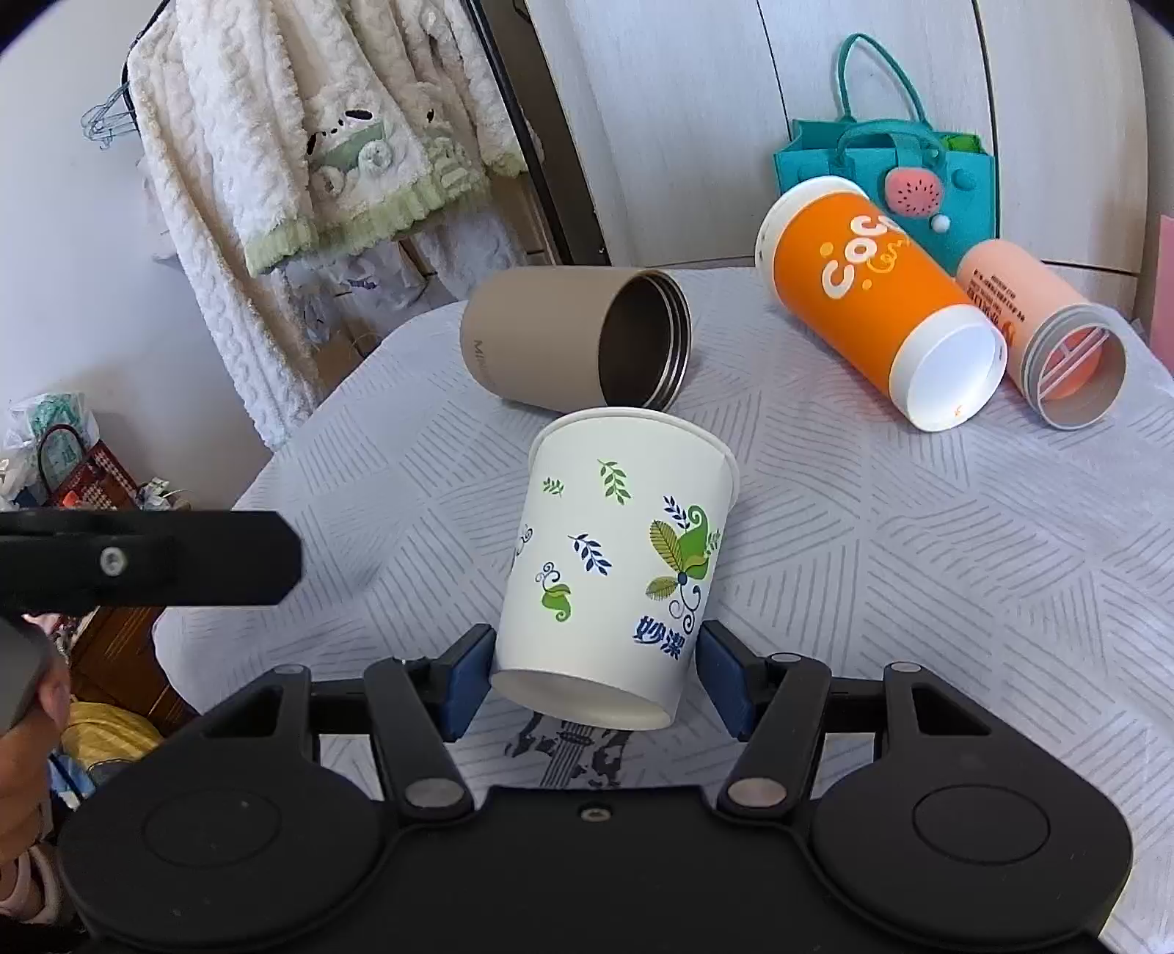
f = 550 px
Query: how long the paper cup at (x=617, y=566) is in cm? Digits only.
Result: 7.9
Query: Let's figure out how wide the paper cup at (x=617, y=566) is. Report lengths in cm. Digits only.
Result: 4.9
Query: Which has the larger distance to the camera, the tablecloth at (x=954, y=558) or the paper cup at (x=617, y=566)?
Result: tablecloth
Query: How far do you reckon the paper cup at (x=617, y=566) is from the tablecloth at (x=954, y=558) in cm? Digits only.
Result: 12.8
